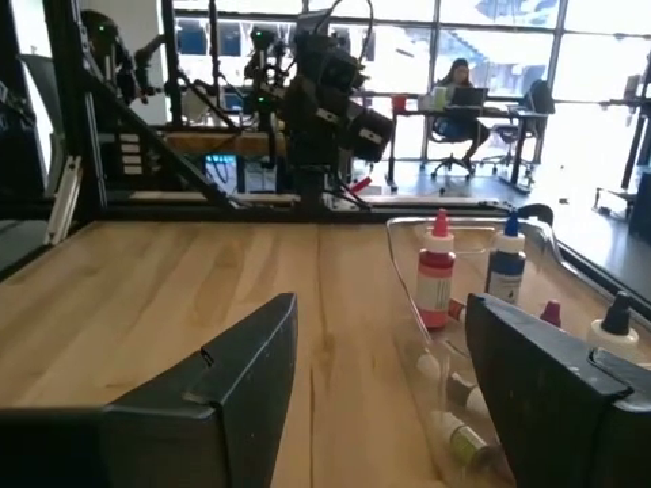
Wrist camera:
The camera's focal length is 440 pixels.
Estimate, in the real 3D scene, the distance from the red-capped bottle at x=434, y=277 to the person at x=450, y=83. (Unit: centimetres) Digits only. -> 419.9
Pixel x=53, y=265 — depth? (Unit: centimetres) Digits only. -> 58.9
What's the depth of the red-capped bottle at x=434, y=277 in this frame? (Unit: centimetres) Digits only. -> 42.0
Quick one: depth of the person at x=450, y=83? (Unit: centimetres) Digits only. -> 415.7
hey which is further back, pixel x=639, y=263 or pixel x=372, y=229 -> pixel x=639, y=263
